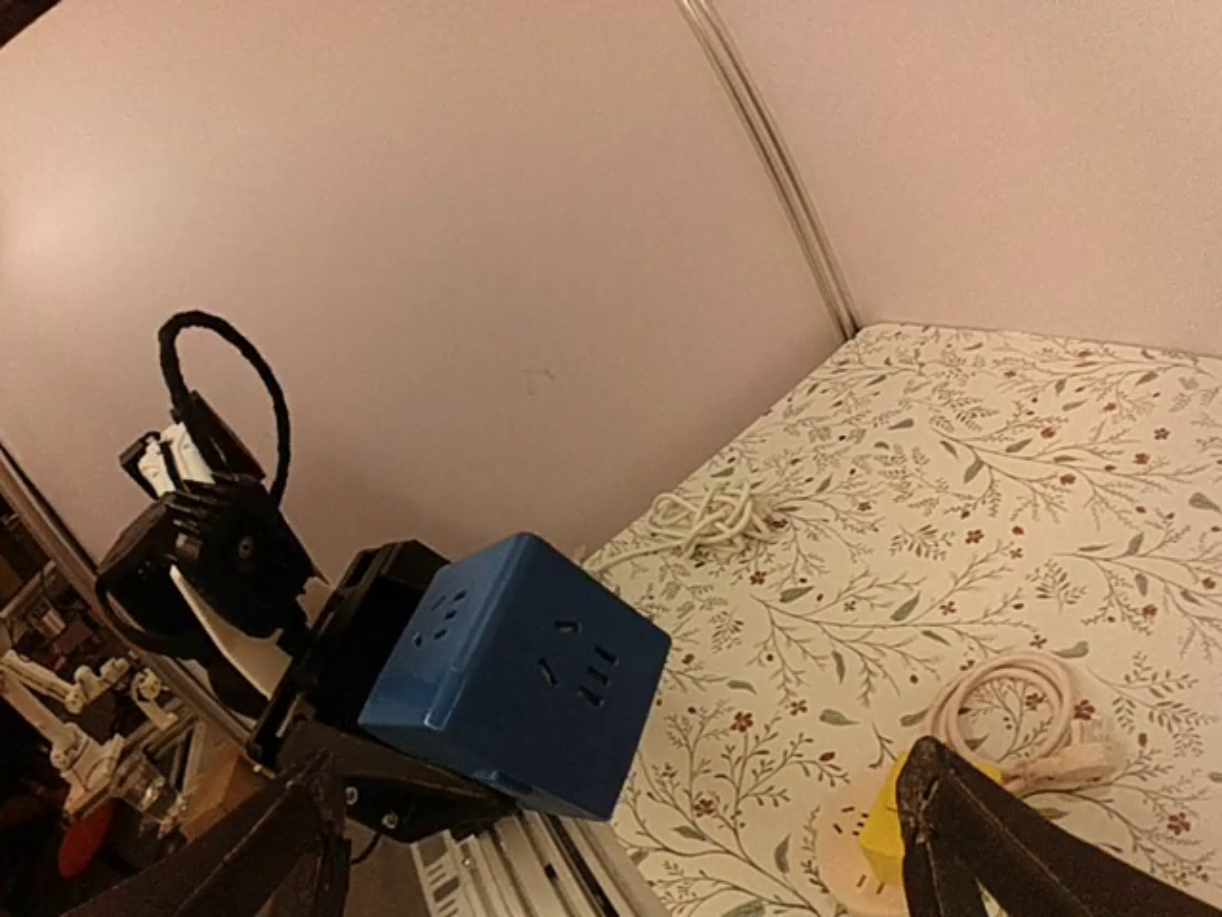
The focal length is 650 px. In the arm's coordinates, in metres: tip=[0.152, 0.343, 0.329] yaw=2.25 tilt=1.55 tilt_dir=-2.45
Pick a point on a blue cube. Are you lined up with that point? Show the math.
Blue cube: pixel (520, 677)
Going straight down, the gripper lands: below the image
Offset right in the image ≈ -0.032 m
Offset up in the image ≈ 0.051 m
Image right, in the arm's axes = (cos(yaw), sin(yaw)) = (cos(2.25), sin(2.25)) = (-0.628, 0.778)
Image up, in the arm's axes = (-sin(yaw), cos(yaw)) = (-0.778, -0.628)
Move = offset right × image right + offset up × image up = -0.032 × (-0.628, 0.778) + 0.051 × (-0.778, -0.628) = (-0.020, -0.057) m
Goal = tip + move = (0.152, 0.343) + (-0.020, -0.057) = (0.132, 0.286) m
Distance to move = √((-0.020)² + (-0.057)²) = 0.060 m
Lined up (within 0.02 m)? 0.060 ≥ 0.02, so no
